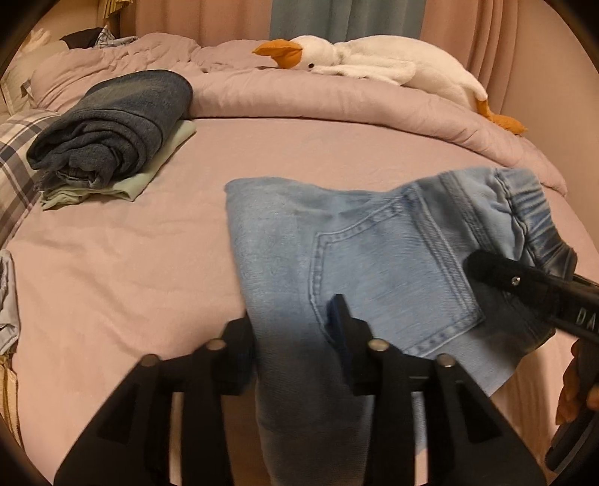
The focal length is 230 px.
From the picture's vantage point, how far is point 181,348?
0.371 ft

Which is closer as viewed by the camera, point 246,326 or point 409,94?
point 246,326

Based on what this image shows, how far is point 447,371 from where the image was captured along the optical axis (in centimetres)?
5.9

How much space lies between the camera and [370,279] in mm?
137

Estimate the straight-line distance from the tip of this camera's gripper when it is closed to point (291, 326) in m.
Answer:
0.019

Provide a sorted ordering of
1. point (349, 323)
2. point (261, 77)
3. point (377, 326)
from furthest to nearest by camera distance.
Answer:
point (261, 77), point (377, 326), point (349, 323)

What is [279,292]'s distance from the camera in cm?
12.6

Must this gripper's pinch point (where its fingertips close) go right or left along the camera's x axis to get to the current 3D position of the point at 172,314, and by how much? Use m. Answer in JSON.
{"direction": "left", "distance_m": 0.082}

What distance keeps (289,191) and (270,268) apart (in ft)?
0.237

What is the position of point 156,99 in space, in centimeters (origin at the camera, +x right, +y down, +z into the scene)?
(-17.9, -17.5, 20.3)

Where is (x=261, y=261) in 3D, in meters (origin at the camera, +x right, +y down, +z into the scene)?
(-0.023, 0.012, 0.136)

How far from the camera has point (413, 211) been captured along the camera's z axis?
15.1 centimetres

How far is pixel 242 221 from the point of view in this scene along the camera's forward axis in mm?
159

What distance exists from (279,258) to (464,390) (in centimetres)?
11.9

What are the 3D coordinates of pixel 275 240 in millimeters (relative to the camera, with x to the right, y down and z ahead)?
(-16, 0, 146)

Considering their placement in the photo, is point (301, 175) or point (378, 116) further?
point (378, 116)

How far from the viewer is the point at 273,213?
16.0 centimetres

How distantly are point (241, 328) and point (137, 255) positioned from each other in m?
0.124

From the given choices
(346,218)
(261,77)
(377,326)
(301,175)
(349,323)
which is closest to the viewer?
(349,323)

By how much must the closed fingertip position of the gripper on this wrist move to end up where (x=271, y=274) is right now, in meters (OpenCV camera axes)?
(-0.017, -0.015, 0.001)

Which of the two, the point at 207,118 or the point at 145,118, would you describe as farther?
the point at 207,118

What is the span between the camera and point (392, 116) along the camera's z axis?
340mm

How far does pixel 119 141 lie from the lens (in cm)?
16.8

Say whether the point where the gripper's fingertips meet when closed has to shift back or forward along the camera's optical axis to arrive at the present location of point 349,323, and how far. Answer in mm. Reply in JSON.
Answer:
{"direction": "back", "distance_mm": 38}

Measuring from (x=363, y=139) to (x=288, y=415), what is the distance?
35.2 centimetres

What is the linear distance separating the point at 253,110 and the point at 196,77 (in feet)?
0.484

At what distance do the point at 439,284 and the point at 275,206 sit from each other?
0.409 ft
